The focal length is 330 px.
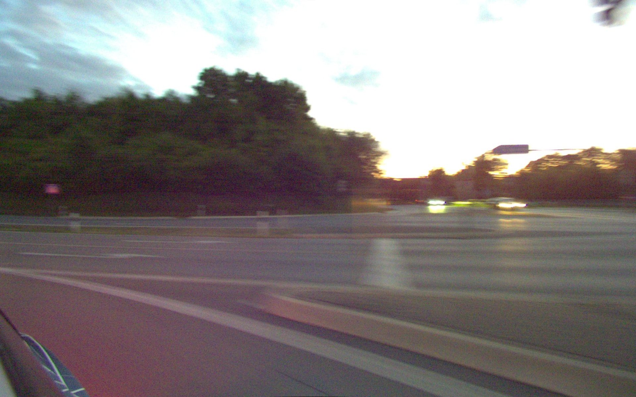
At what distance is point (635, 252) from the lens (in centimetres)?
850

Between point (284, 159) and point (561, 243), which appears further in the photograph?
point (284, 159)

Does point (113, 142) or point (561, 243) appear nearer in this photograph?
point (561, 243)

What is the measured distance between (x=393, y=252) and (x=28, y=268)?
8.95 m

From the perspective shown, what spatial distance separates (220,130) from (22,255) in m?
33.5

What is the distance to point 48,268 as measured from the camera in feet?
24.4

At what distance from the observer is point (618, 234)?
1281 cm

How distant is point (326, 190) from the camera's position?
1525 inches

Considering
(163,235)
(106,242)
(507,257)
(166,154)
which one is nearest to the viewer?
(507,257)

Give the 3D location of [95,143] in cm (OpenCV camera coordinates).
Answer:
(-2398, -582, 3644)

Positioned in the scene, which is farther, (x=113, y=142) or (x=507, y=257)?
(x=113, y=142)

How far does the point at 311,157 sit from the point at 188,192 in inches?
524

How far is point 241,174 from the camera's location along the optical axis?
33.7 m

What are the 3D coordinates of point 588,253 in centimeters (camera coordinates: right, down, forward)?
(709, 140, 853)

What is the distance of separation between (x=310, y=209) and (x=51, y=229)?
71.9 feet

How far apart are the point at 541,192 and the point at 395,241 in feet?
223

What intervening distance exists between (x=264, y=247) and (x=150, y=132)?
36506mm

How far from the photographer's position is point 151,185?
34.5 m

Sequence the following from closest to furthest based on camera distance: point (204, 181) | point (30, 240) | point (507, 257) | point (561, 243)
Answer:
point (507, 257) < point (561, 243) < point (30, 240) < point (204, 181)

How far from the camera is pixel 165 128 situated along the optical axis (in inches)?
1701

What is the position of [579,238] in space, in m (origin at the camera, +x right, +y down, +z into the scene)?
(9.73, 1.46, 12.05)

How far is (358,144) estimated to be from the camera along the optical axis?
47260mm

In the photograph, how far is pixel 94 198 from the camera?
3540cm
